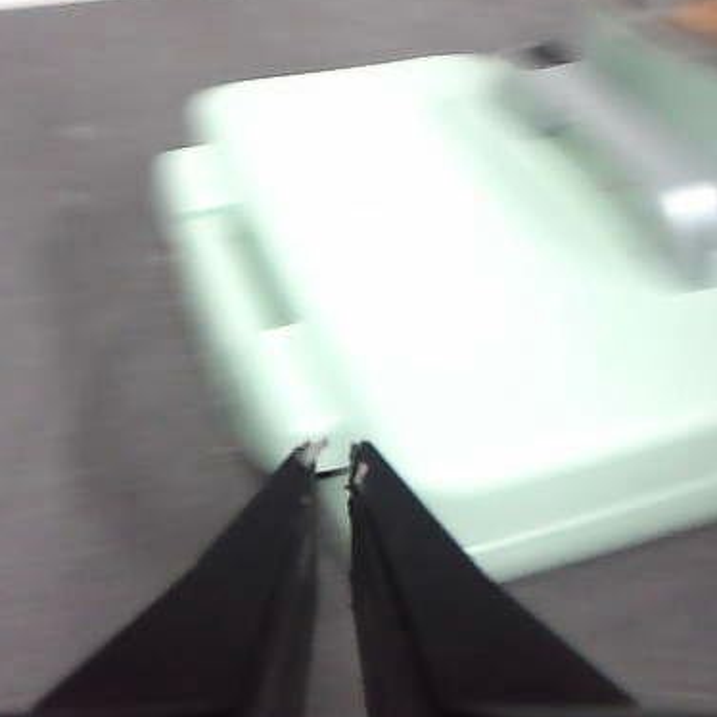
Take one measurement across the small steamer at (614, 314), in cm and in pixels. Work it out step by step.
Actual span ≈ 20.6 cm
Edges: (530, 45), (681, 528)
Span in the image = √((681 − 530)² + (528 − 45)²) = 506 px
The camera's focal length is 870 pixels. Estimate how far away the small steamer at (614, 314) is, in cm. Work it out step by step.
Depth = focal length × actual span / span in the image = 870 × 20.6 / 506 = 35.4 cm
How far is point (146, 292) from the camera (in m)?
0.441
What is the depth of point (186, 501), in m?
0.348
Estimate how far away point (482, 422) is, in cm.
27.2
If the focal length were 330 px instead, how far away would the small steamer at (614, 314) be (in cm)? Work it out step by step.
Depth = focal length × actual span / span in the image = 330 × 20.6 / 506 = 13.4 cm
